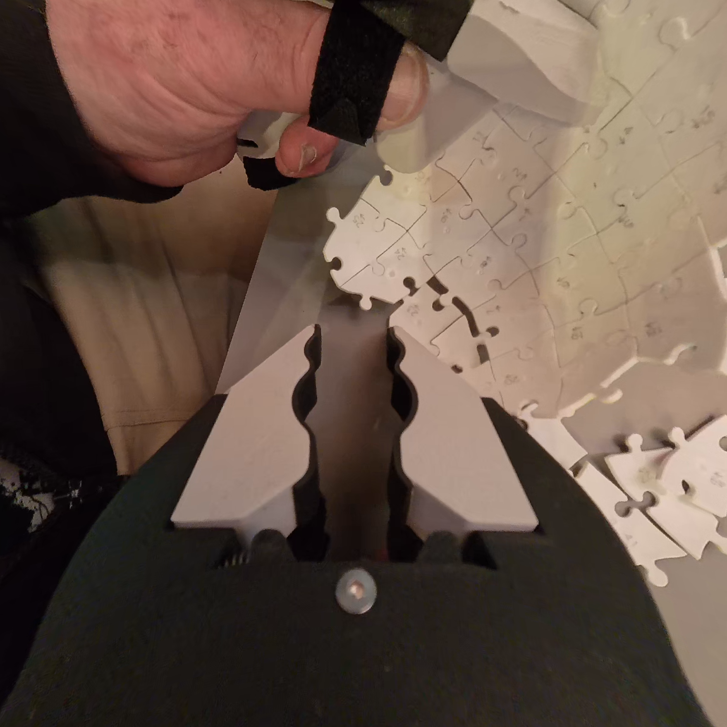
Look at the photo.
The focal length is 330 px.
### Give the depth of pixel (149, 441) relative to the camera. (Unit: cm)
Roughly 17.8 centimetres from the viewpoint.

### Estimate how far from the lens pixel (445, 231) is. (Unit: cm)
It's roughly 14.4 centimetres from the lens.

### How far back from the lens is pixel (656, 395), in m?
The depth is 0.138 metres.

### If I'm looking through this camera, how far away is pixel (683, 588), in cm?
Depth: 12.2 centimetres.

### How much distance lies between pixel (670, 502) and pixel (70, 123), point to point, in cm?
25.1 centimetres

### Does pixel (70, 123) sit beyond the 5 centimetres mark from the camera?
Yes.

